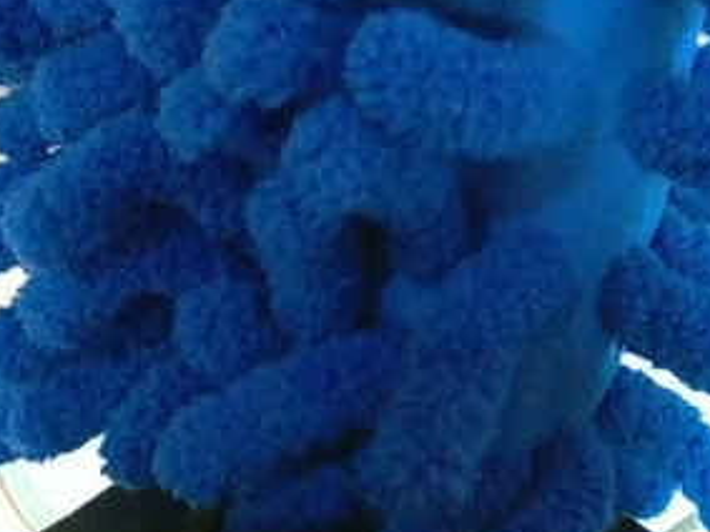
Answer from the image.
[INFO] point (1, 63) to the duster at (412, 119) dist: 1.9in
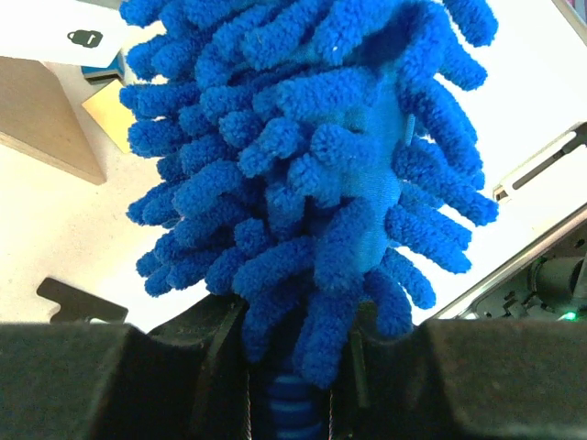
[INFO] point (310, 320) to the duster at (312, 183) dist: 1.2in
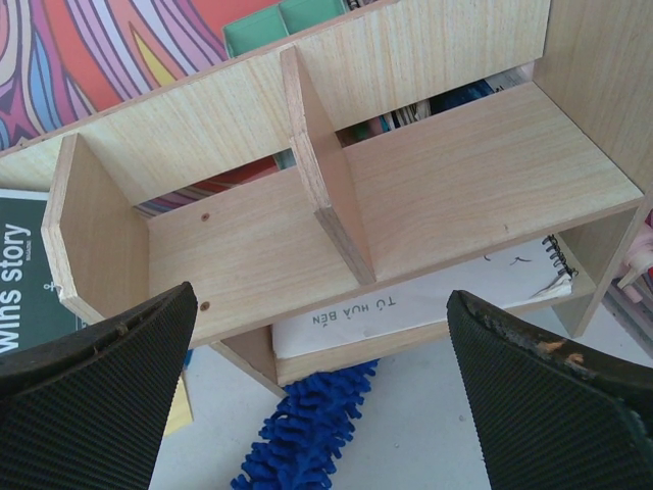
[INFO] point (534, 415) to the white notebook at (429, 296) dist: 11.8in
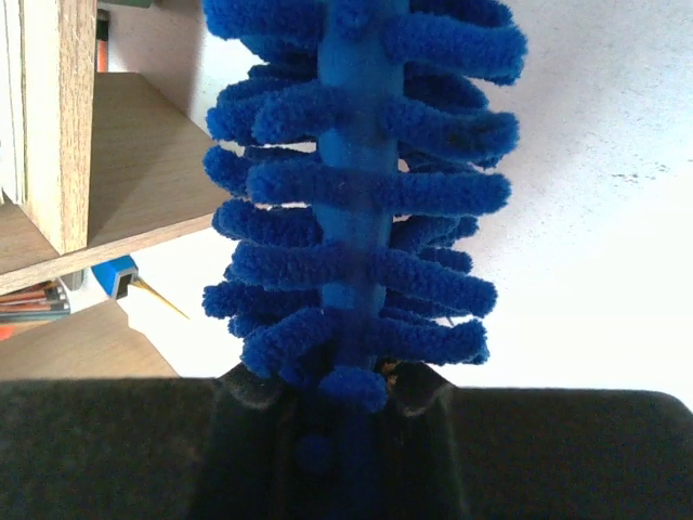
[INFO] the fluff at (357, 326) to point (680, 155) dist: 5.4in
